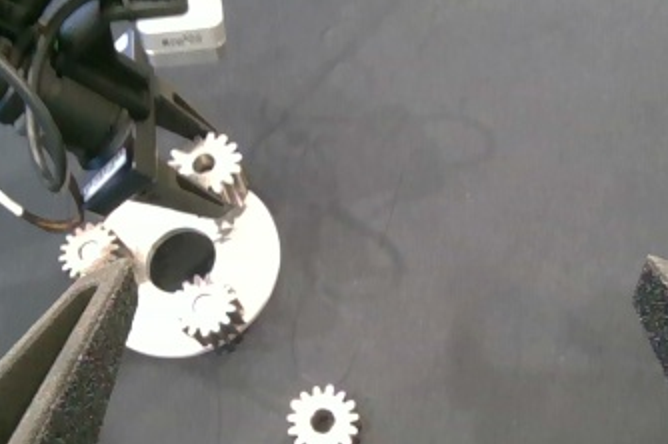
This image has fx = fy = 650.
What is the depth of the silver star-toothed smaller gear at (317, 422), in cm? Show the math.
Physical span ≈ 4.1 cm
Edges: (289, 422), (359, 422)
Span in the image = 359 - 289 = 70 px
Depth = focal length * physical span / span in the image = 650 * 4.1 / 70 = 38.1 cm
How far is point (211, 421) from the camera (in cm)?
41.0
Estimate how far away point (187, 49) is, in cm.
35.4
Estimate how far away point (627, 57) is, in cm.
46.8
